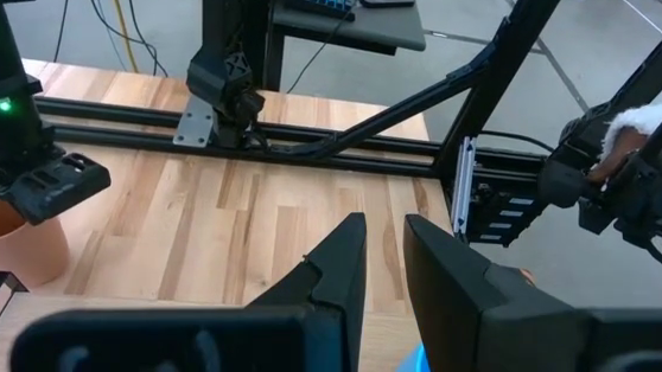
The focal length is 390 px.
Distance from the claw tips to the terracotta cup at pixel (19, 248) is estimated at 43.1 centimetres.
